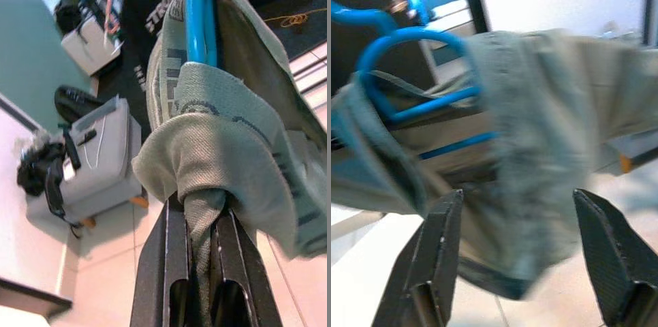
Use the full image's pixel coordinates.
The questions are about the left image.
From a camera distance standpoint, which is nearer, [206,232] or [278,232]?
[206,232]

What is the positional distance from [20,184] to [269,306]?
45.26 inches

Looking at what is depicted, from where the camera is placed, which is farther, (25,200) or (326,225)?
(25,200)

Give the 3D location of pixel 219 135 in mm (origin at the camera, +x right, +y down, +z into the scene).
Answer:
(17, -9, 82)

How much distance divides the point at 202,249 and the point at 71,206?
107.5 centimetres

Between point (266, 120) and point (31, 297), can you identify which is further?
point (31, 297)

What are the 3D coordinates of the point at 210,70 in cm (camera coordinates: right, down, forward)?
(1.5, -3.0, 8.8)

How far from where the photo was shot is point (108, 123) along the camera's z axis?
115.2cm

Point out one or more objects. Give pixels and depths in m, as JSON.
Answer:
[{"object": "blue bar", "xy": [200, 31], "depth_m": 0.108}]

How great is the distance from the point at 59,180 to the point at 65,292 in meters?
0.441

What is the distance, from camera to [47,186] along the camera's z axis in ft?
3.404

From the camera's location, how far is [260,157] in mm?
89

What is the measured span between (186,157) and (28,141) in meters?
1.161

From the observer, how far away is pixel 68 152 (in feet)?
3.657

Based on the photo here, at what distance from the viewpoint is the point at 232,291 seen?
0.066m

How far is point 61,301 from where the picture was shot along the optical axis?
3.505 ft

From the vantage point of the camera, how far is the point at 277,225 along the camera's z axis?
0.110 metres

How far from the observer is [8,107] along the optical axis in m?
1.288
